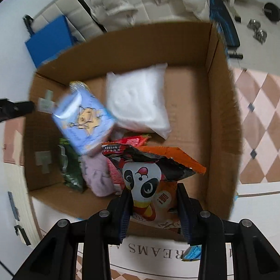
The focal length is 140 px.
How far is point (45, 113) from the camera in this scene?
0.843ft

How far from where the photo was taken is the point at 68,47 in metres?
0.559

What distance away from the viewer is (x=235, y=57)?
2.451 ft

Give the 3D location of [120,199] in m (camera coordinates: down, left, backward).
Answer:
(0.041, 0.014, -0.092)

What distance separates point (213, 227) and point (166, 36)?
201mm

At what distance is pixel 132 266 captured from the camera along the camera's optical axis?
0.243 m

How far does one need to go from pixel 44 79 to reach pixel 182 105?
28.7 centimetres

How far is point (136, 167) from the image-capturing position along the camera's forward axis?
0.337 ft

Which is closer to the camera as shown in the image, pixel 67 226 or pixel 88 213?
pixel 67 226

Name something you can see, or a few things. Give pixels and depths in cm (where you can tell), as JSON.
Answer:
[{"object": "torn orange panda snack bag", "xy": [155, 180], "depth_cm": 9.7}, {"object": "diamond-patterned mat", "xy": [277, 123]}]

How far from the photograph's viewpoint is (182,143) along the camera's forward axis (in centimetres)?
22.1

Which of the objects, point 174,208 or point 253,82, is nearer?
point 174,208

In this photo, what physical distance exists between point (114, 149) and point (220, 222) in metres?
0.091

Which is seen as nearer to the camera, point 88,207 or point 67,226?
point 67,226

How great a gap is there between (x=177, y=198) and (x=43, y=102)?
305 millimetres

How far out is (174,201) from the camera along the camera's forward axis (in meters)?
0.099

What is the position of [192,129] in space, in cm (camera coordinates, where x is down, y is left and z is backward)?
(-1.7, -8.3, -21.6)

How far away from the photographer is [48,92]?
0.833 ft
